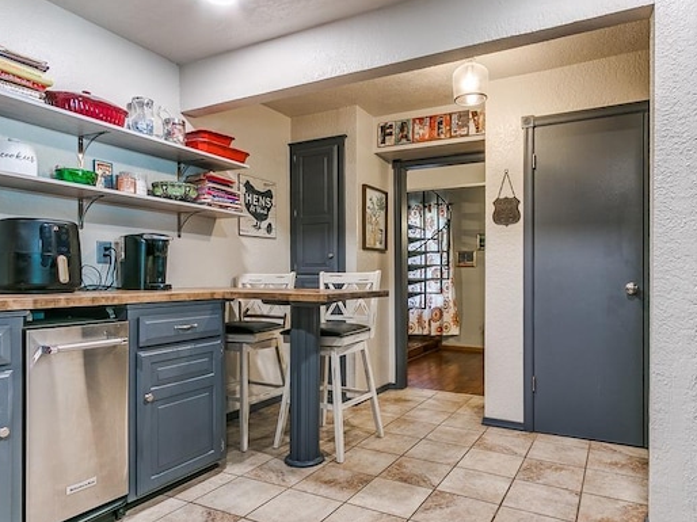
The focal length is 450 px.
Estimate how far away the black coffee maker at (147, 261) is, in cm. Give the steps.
Opposite edges: (144, 232), (144, 290)
True size ≈ 30.2 cm
Apparent size = 290 - 232 = 58 px
Depth = focal length × true size / apparent size = 450 × 30.2 / 58 = 234.3 cm
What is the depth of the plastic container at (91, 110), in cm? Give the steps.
Opposite edges: (45, 91), (127, 117)
True size ≈ 41.3 cm
Apparent size = √((127 - 45)² + (117 - 91)²) = 86 px
Depth = focal length × true size / apparent size = 450 × 41.3 / 86 = 216.1 cm
